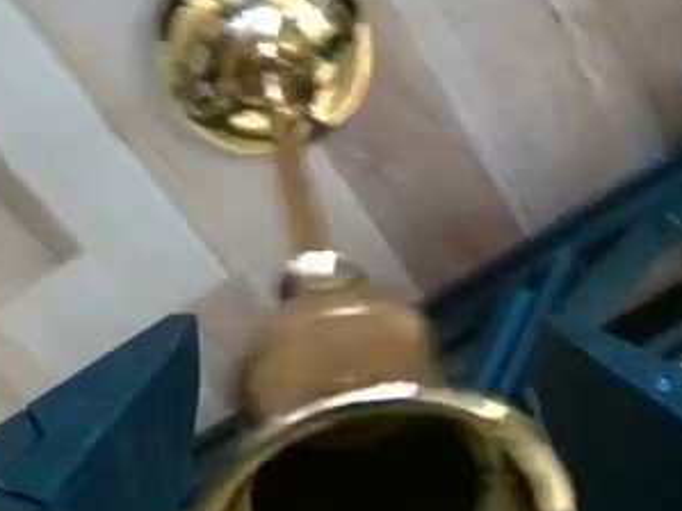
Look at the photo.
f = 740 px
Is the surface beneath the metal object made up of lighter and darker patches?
Yes, it is.

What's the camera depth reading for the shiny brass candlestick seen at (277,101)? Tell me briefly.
Around 0.228 metres.

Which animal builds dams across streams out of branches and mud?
Beavers build dams out of branches and mud.

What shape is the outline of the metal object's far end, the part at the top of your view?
Round, like a disc

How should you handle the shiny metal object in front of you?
Grip it firmly but gently around its stem so it doesn't slip or get scratched.

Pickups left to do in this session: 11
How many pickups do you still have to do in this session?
I have 11 pickups left to do.

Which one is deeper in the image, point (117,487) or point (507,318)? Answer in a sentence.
Point (507,318) is the farther one.

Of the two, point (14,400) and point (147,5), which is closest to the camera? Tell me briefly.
Point (147,5).

